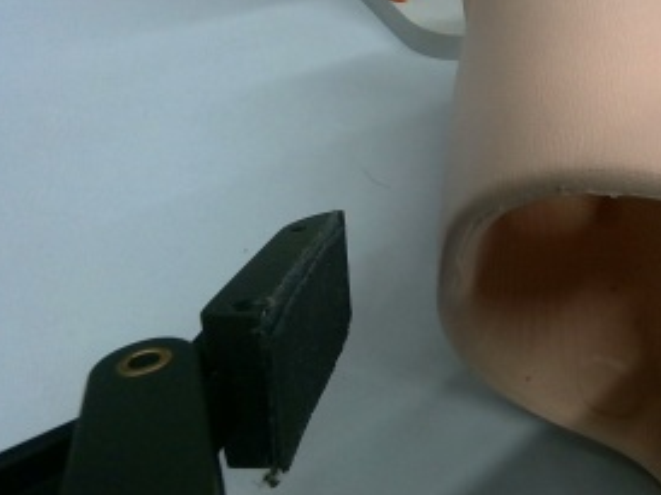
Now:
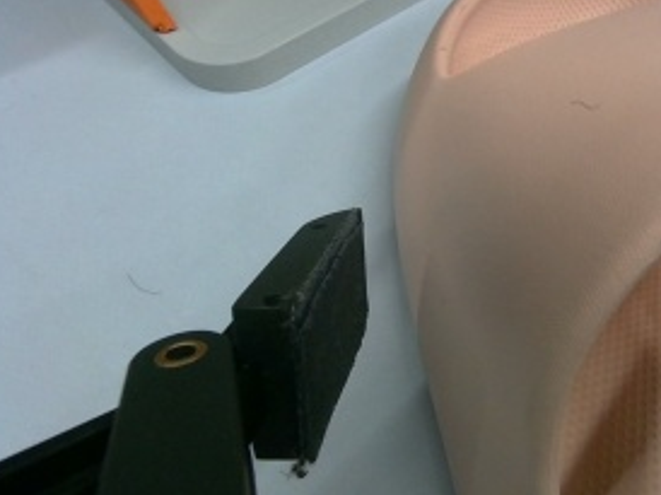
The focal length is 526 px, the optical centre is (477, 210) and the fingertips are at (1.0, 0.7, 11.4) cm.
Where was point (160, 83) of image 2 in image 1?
[378, 38]
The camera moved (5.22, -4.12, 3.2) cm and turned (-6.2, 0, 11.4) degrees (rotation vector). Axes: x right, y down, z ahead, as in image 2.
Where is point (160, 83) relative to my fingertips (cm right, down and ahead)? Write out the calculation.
In image 1: (378, 38)
Lens distortion: small
Without the rotation = (378, 38) rotated by (6.2, 0, -11.4) degrees = (335, -3)
Disparity in x = 335 - 160 = 175 px
Pixels from centre = 335 - 477 = -142 px
Depth = (focal length * move right - pixels from centre * move ahead) / disparity = (526 * 5.22 - (-142) * 3.2) / 175 = (2745.72 - (-454.4)) / 175 = 3200.12 / 175 = 18.3 cm
Right of the camera ≈ -11.2 cm
Down from the camera ≈ -4.5 cm
Offset = (right, down, depth) - fingertips = (-11.2, -4.5, 18.3) - (1.0, 0.7, 11.4) = (-12.2, -5.2, 6.9) cm
Between the fingers? no
